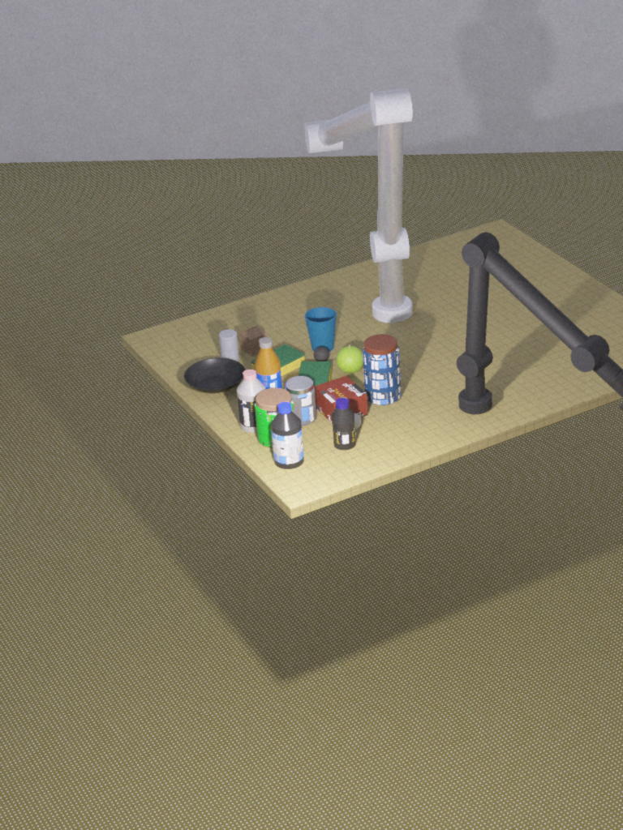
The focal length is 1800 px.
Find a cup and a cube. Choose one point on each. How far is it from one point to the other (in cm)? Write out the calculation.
Cup: at (321, 327), depth ~ 444.8 cm
Cube: at (251, 340), depth ~ 448.1 cm
Difference across the image ~ 17.6 cm
Depth difference = 448.1 - 444.8 = 3.3 cm
Distance = sqrt(difference across the image**2 + depth difference**2) = sqrt(17.6**2 + 3.3**2) = 17.9 cm
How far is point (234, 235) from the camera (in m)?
7.059
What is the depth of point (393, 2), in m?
7.262
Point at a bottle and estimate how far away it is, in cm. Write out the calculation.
Position in the image: (287, 438)
Edge pixels: (284, 402), (289, 469)
Apparent size = sqrt((289 - 284)**2 + (469 - 402)**2) = 67 px
Physical size ~ 15.9 cm
Distance from the camera = focal length * physical size / apparent size = 1800 * 15.9 / 67 = 427.2 cm
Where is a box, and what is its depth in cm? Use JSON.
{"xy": [340, 391], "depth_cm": 421.7}
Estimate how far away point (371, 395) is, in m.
4.261
